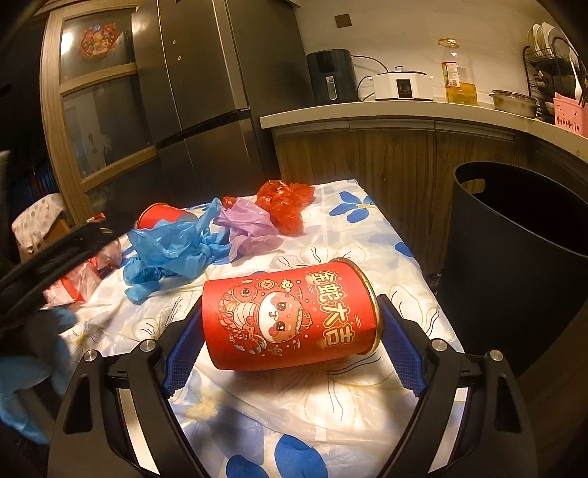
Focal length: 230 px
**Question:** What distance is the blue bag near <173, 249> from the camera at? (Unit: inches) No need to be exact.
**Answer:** Approximately 8 inches.

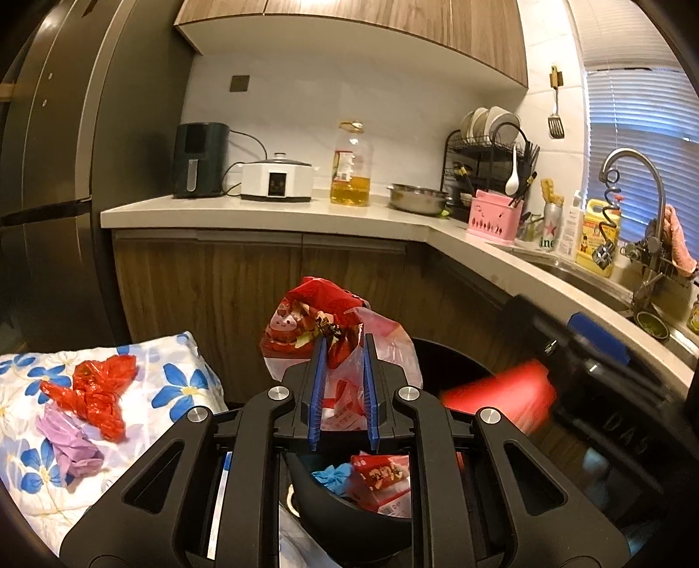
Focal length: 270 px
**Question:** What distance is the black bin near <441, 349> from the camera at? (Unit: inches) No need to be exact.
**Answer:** Approximately 12 inches.

